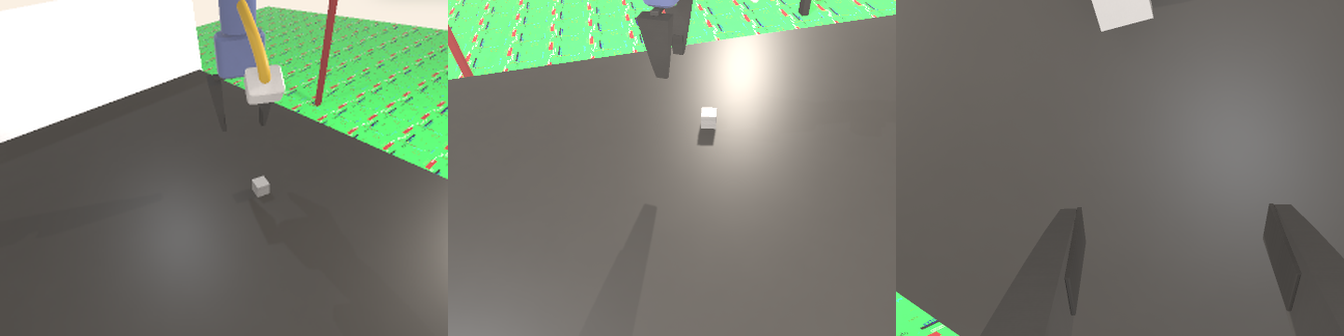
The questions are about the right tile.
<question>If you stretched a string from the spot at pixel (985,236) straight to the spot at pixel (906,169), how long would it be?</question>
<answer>Roughly 7.1cm.</answer>
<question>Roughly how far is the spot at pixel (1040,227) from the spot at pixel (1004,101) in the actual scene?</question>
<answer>Just about 10.0cm.</answer>
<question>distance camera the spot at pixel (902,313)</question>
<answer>Around 177.5cm.</answer>
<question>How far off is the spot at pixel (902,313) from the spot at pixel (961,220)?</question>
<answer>Close to 172.8cm.</answer>
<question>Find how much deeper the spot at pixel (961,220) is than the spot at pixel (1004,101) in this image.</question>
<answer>By about 5.4cm.</answer>
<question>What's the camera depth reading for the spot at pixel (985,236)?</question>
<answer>Its depth is about 32.1cm.</answer>
